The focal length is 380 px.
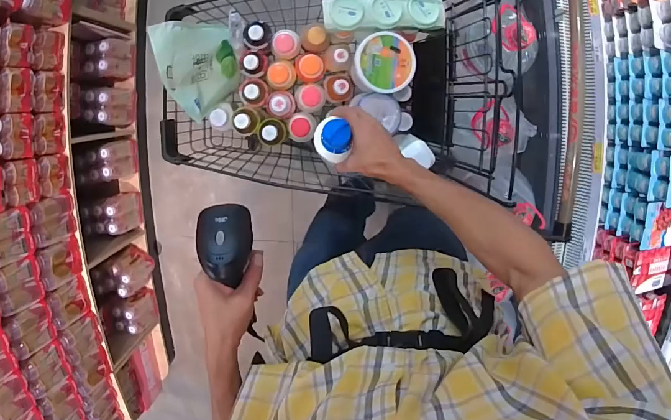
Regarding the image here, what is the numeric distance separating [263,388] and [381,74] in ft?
1.846

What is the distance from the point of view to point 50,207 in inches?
32.18

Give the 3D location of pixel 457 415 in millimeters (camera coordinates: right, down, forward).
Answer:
(96, 162, 256)

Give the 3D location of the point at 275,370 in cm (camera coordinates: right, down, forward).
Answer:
(-6.5, 18.3, 40.2)

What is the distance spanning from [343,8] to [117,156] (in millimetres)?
947

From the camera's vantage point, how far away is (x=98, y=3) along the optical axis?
0.957 m

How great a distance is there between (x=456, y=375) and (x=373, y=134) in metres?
0.365

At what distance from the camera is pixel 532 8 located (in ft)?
3.165

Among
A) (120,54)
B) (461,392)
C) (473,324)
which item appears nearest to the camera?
(461,392)

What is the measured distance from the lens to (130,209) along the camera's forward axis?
123.5 cm

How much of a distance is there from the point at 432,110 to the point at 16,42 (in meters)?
1.003

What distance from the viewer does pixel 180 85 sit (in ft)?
2.209

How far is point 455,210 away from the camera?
0.453 meters

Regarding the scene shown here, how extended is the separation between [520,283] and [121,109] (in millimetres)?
1313

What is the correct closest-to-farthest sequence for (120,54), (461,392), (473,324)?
(461,392) < (473,324) < (120,54)

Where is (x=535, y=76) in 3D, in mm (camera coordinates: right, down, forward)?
(645, -400, 1040)

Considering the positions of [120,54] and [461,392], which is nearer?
[461,392]

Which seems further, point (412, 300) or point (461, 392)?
point (412, 300)

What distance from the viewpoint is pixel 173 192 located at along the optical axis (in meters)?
1.398

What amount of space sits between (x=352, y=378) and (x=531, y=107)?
1069 millimetres

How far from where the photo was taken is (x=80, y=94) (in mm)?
1061

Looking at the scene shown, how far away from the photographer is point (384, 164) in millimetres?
536
